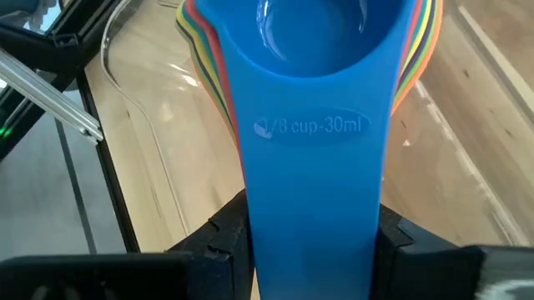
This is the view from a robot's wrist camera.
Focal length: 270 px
[request] How far must the fingertips go to be at the stacked colourful plastic measuring cups at (313, 99)?
[reply] I estimate 5.4 cm.
